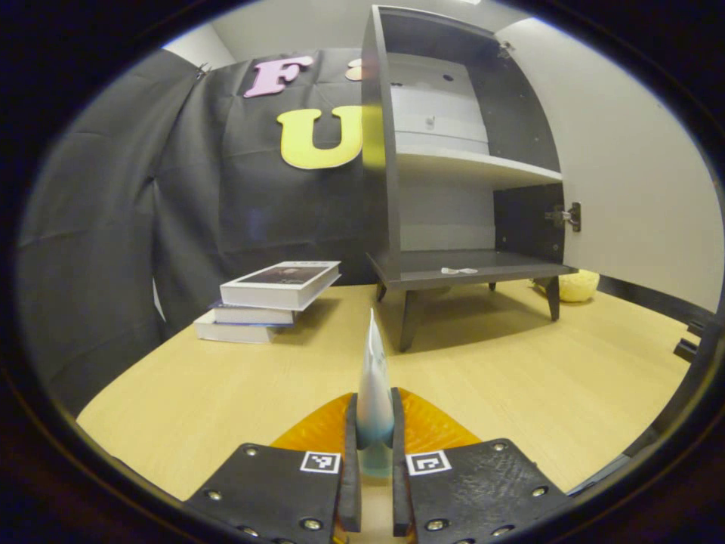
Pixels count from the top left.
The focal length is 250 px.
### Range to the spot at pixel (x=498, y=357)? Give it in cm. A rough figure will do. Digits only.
32

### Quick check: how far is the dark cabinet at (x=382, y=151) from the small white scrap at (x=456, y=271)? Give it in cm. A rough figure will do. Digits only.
23

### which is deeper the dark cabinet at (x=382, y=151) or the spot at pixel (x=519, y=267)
spot at pixel (x=519, y=267)

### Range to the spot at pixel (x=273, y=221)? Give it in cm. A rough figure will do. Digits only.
75

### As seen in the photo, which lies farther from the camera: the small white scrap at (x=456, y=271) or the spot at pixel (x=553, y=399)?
small white scrap at (x=456, y=271)

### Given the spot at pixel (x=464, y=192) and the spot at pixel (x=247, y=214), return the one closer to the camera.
spot at pixel (x=464, y=192)

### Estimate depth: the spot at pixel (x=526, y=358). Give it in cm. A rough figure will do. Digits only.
30

